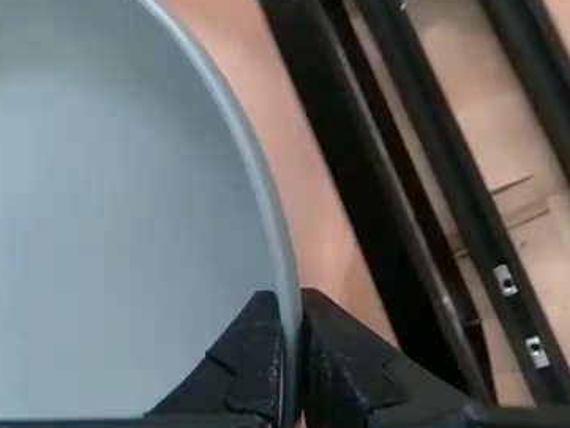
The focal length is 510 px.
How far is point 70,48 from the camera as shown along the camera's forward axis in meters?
0.130

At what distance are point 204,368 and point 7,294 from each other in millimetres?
111

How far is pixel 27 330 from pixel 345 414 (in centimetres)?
11.7

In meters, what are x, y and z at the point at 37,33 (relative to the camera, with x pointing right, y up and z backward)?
(-0.067, 0.049, -0.133)

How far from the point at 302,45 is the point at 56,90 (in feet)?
0.228

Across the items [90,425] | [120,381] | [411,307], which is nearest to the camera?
[90,425]

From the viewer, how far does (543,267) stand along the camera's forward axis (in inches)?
10.57

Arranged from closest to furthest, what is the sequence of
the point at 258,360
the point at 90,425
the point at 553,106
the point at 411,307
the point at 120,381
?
the point at 90,425 → the point at 258,360 → the point at 411,307 → the point at 120,381 → the point at 553,106

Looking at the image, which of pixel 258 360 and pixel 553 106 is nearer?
pixel 258 360

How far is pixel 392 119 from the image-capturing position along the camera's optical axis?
283 mm

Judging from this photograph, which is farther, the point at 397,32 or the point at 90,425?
the point at 397,32

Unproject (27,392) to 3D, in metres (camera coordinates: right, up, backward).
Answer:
(-0.079, -0.055, -0.149)

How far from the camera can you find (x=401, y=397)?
64 mm

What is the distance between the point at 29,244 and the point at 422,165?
20.4 cm

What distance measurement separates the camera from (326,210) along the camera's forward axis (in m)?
0.150

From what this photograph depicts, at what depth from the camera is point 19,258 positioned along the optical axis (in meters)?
0.148

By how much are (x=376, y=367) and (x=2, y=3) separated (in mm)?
133

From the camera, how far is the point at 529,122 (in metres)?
0.271

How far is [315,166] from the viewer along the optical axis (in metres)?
0.151

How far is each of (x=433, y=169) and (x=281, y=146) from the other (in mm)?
146

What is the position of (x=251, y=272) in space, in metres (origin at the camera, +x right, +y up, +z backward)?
(-0.008, -0.013, -0.116)

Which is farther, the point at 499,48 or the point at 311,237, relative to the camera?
the point at 499,48

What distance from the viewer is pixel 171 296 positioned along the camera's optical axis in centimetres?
12.8
